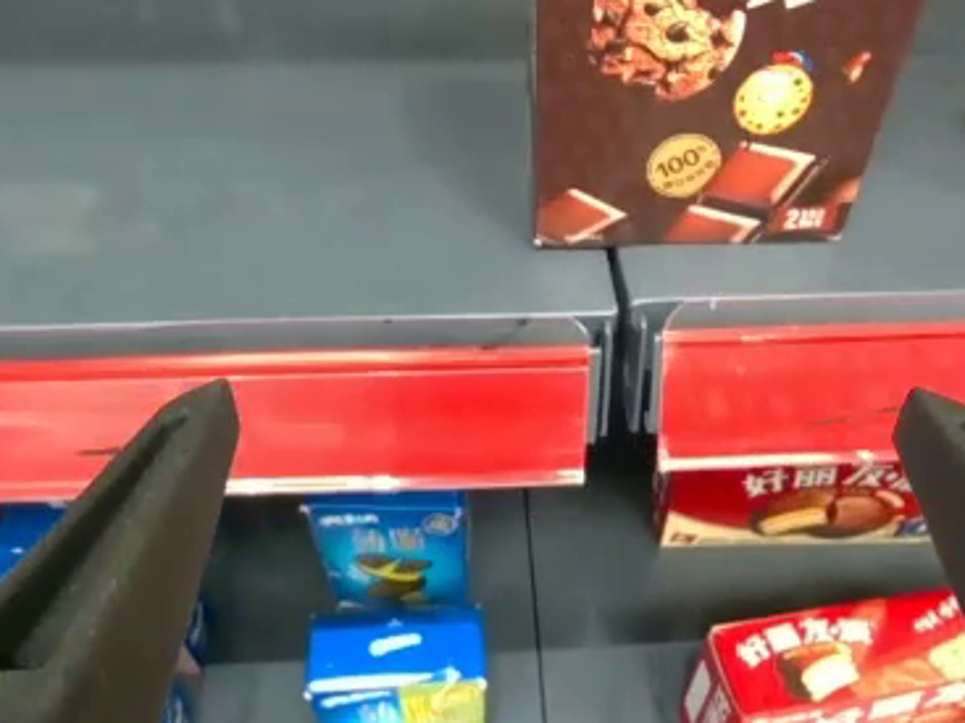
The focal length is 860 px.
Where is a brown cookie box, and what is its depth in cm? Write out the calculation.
Pixel: (687, 151)
Edges: (537, 106), (884, 106)
Apparent span = 884 − 537 = 347 px
True span ≈ 8.6 cm
Distance from the camera = focal length × true span / apparent span = 860 × 8.6 / 347 = 21.3 cm
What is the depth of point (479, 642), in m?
0.469
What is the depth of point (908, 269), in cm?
23.8
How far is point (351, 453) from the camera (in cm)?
23.8
